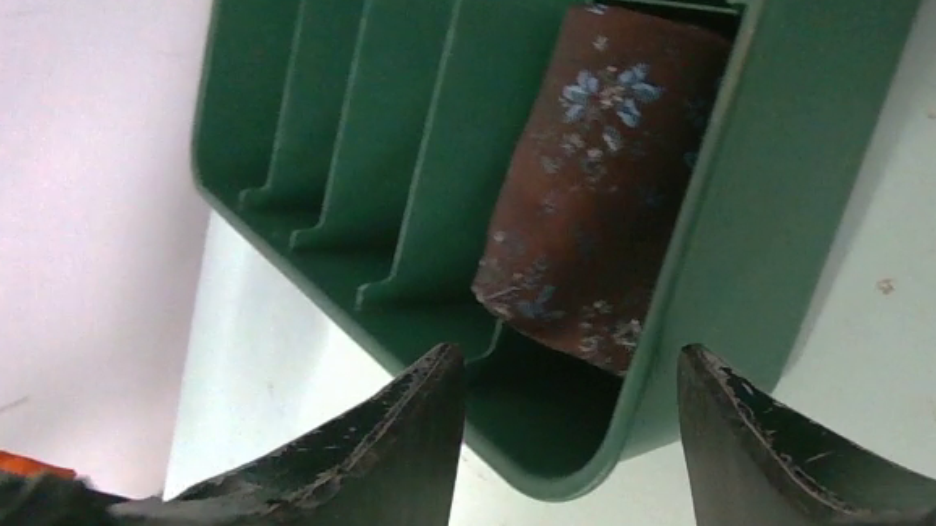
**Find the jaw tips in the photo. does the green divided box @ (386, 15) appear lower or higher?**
Higher.

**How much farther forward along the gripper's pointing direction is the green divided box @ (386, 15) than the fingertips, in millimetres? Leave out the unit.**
161

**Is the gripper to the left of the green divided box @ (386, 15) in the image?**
No.

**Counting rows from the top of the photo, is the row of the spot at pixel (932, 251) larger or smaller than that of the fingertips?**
Smaller.

